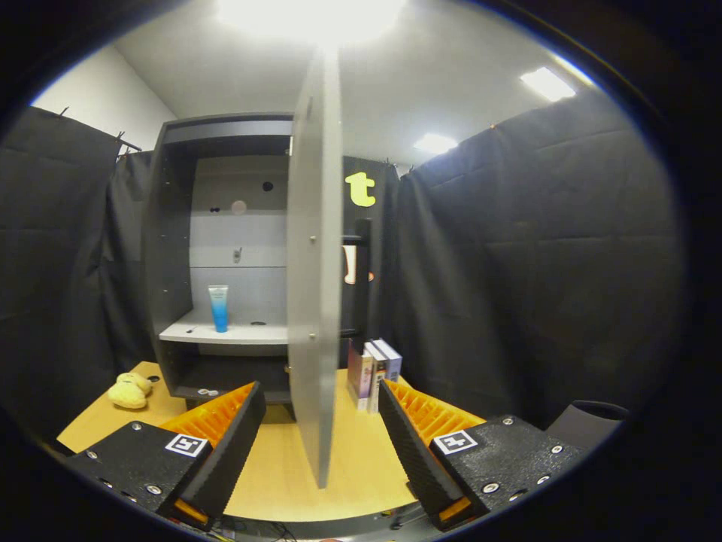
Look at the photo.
<question>what depth is the spot at pixel (157, 330) at
Report lengths in millimeters. Number only.</question>
<answer>406</answer>
<question>the spot at pixel (273, 202) vs the spot at pixel (152, 430), which is further away</question>
<answer>spot at pixel (273, 202)</answer>
<question>Depth estimate for the dark grey cabinet seen at (177, 249), please. Report lengths in millimeters. Number only.</question>
<answer>543</answer>
